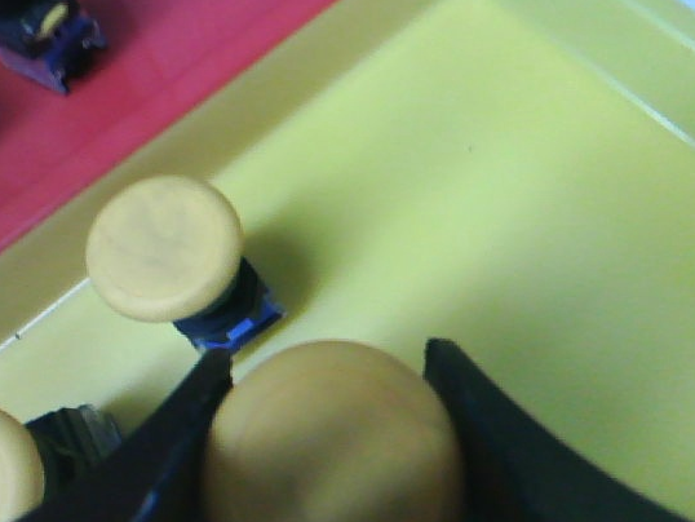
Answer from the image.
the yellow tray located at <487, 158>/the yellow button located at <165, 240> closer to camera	The yellow button
